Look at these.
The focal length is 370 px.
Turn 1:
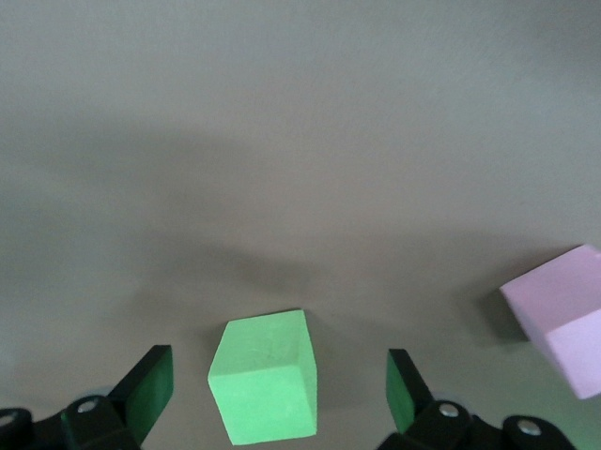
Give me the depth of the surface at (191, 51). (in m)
The camera is separated from the surface at (191, 51) by 0.222 meters.

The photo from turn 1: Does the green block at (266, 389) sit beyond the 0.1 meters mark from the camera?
yes

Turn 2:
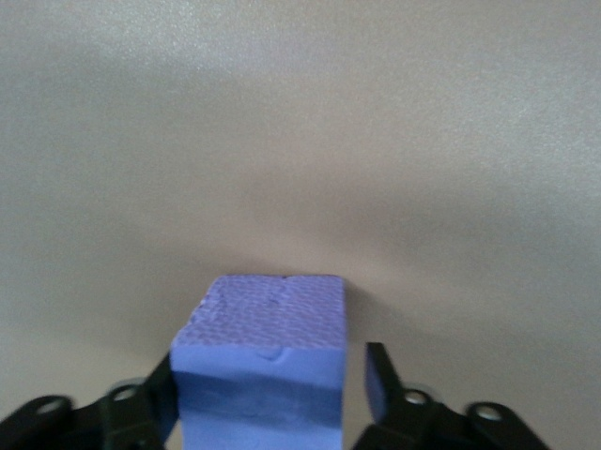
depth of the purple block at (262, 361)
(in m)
The distance between the camera and the purple block at (262, 361) comes out to 0.116 meters.

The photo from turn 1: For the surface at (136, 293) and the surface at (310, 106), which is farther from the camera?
Looking at the surface at (136, 293) and the surface at (310, 106), the one further back is the surface at (136, 293).

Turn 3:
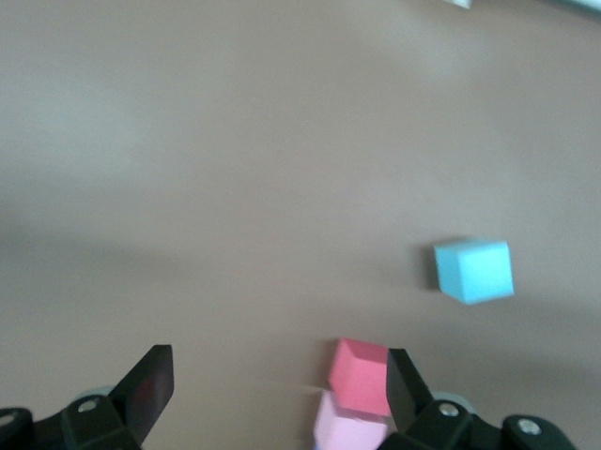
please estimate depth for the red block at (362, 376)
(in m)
The range from the camera to the red block at (362, 376) is 0.393 meters.

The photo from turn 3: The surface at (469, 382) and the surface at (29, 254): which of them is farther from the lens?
Checking the surface at (469, 382) against the surface at (29, 254), the farther from the camera turns out to be the surface at (469, 382).

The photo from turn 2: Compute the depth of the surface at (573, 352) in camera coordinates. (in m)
The surface at (573, 352) lies at roughly 0.170 meters from the camera.

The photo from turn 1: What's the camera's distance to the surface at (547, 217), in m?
The surface at (547, 217) has a depth from the camera of 0.244 meters.

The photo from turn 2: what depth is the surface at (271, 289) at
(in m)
Relative to the camera, the surface at (271, 289) sits at a depth of 0.155 meters.

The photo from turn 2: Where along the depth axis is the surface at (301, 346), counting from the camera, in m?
The range from the camera to the surface at (301, 346) is 0.116 meters.

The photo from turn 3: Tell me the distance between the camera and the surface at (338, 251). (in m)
The z-distance from the camera to the surface at (338, 251) is 0.443 meters.

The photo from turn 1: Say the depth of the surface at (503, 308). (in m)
The range from the camera to the surface at (503, 308) is 0.270 meters.

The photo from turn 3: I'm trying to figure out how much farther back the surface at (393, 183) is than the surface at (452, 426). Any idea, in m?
The surface at (393, 183) sits deeper in the scene than the surface at (452, 426), by 0.345 meters.

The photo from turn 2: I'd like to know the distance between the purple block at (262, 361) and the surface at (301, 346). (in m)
A string stretched from the purple block at (262, 361) to the surface at (301, 346) would measure 0.014 meters.

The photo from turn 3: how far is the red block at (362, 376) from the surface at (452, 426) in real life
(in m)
The 3D distance between the surface at (452, 426) and the red block at (362, 376) comes to 0.315 meters.

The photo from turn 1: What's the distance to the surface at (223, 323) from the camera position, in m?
The surface at (223, 323) lies at roughly 0.288 meters from the camera.

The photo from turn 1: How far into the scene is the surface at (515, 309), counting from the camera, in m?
From the look of it, the surface at (515, 309) is 0.261 meters from the camera.

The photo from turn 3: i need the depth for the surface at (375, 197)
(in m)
From the look of it, the surface at (375, 197) is 0.442 meters from the camera.

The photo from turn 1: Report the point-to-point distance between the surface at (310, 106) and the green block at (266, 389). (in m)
The 3D distance between the surface at (310, 106) and the green block at (266, 389) comes to 0.176 meters.

